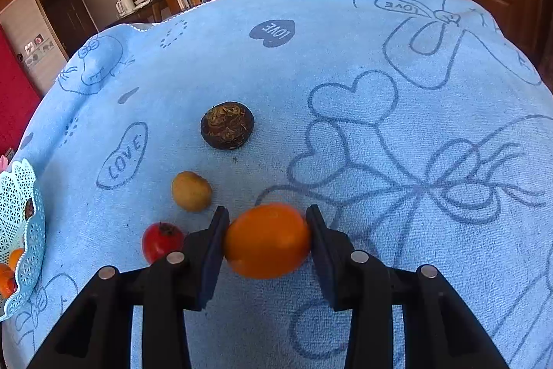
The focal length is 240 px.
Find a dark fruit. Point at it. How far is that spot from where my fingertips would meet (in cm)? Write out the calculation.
Where the fingertips would meet: at (269, 216), depth ≈ 12.9 cm
Dark fruit: at (227, 124), depth ≈ 17.0 cm
Forward = object depth - fingertip depth = 17.0 - 12.9 = 4.1 cm
Right of the fingertips ≈ -3.0 cm
Down from the fingertips ≈ -5.5 cm
Distance = √(forward² + right² + down²) = √(4.1² + (-3.0)² + (-5.5)²) = 7.5 cm
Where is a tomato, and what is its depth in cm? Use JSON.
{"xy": [161, 241], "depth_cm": 12.0}
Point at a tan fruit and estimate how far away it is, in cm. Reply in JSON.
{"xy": [191, 190], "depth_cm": 14.2}
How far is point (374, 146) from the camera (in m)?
0.15
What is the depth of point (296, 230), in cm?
9.7
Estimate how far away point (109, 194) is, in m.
0.18
